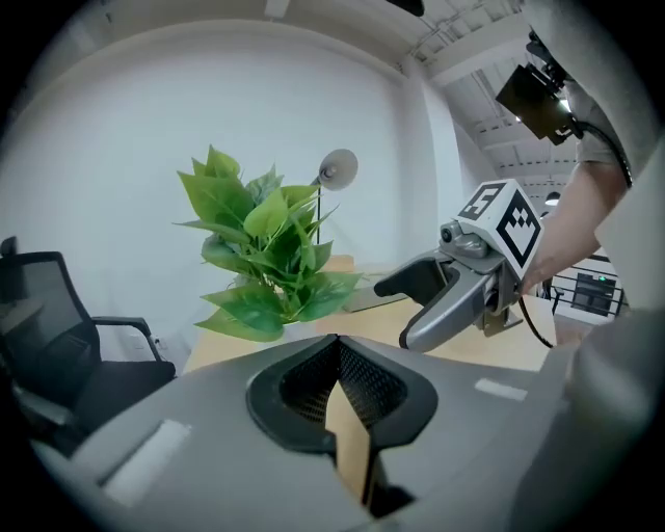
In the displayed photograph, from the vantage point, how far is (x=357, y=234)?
3.292 ft

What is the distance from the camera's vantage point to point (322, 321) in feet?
1.117

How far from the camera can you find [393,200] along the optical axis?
3.630ft

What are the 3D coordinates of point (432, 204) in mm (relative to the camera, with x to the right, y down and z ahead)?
(768, -466, 1068)

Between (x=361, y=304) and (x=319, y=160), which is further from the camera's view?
(x=319, y=160)

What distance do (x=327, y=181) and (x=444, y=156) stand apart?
1248 mm

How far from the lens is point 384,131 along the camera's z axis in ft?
3.232

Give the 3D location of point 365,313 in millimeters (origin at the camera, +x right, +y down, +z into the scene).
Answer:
(78, 126, 383)

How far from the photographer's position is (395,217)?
1134mm

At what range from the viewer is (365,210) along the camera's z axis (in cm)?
100.4

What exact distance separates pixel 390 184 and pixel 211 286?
1.323 metres

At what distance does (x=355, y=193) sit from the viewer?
0.956 metres

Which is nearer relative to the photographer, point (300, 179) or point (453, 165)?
point (300, 179)

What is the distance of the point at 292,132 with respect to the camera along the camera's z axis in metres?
0.715

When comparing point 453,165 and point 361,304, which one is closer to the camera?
point 361,304

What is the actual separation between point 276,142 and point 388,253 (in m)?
1.018

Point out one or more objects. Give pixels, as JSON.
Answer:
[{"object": "plant", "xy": [265, 249]}]

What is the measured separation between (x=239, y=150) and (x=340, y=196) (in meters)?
0.617
